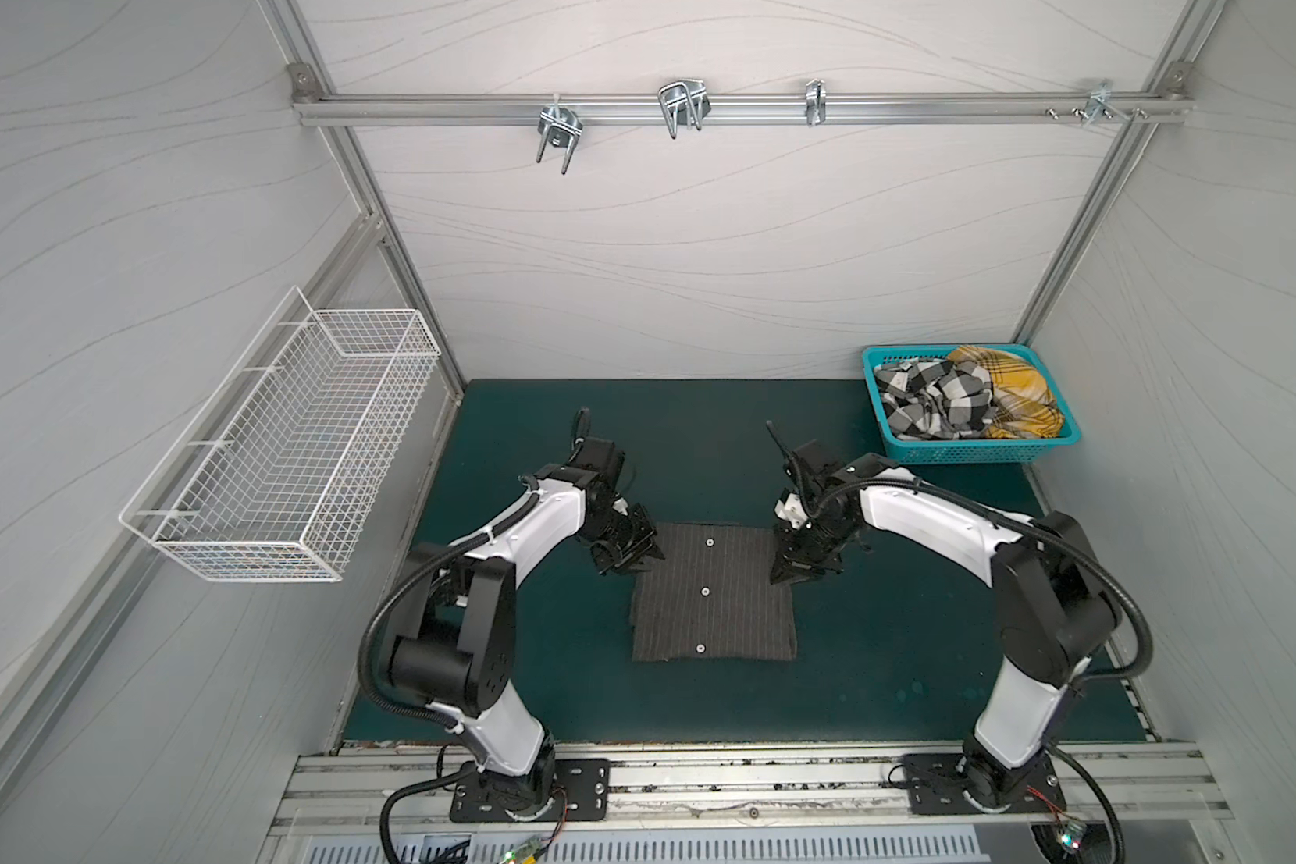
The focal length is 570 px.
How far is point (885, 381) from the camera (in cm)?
116.0
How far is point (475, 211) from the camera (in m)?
0.973
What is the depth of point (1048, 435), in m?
1.035
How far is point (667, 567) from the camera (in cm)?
93.4
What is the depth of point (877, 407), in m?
1.068
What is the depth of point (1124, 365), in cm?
91.6
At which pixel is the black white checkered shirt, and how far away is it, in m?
(923, 397), 1.120 m
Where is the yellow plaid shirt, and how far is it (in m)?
(1025, 408), 1.055 m
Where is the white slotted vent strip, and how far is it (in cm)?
(357, 856), 70.7 cm
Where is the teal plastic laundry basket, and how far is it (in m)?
(1007, 452), 1.059 m
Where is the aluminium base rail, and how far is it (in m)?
(1168, 790), 0.753 m
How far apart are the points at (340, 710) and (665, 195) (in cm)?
95.1
